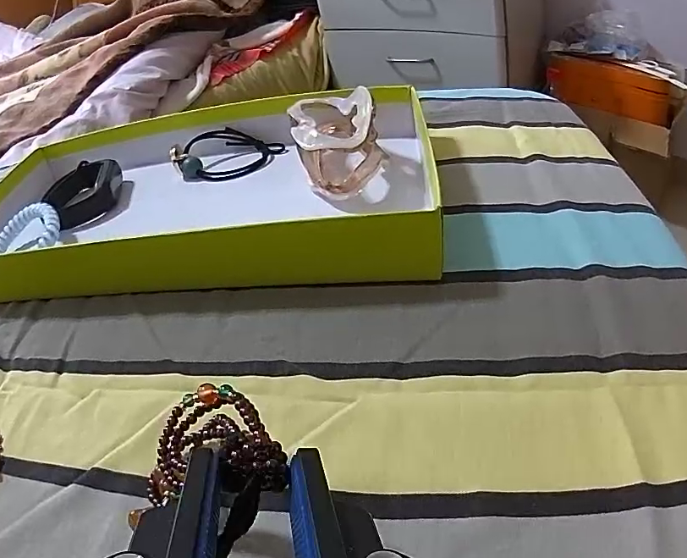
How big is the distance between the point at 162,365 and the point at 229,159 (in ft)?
0.58

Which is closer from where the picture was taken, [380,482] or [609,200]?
[380,482]

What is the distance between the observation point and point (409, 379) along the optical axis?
0.18 m

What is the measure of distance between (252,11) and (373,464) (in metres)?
1.10

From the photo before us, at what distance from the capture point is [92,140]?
13.30 inches

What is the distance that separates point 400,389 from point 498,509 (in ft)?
0.18

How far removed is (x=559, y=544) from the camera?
4.85 inches

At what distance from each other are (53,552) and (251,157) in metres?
0.26

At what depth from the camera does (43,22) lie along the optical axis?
1.70 metres

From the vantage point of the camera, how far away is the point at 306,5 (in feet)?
3.52

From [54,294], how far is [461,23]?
2.871ft

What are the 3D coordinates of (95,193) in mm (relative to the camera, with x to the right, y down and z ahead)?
(-145, -54, 283)

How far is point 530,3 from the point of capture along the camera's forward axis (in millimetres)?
981

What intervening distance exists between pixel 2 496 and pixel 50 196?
0.709 ft

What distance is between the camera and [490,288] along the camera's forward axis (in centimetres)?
20.7

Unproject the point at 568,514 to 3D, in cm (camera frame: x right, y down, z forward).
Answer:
(6.8, 6.4, 13.0)

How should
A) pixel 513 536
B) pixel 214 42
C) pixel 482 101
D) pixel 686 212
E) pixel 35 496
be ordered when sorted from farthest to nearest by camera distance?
pixel 686 212
pixel 214 42
pixel 482 101
pixel 35 496
pixel 513 536

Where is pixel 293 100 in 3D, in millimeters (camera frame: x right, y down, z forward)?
(-29, -114, 319)

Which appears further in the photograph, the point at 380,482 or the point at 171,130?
the point at 171,130

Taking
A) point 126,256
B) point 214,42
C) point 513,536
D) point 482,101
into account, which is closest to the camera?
point 513,536

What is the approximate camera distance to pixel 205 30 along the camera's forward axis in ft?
3.10

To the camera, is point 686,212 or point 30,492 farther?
point 686,212

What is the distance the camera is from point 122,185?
0.32 metres
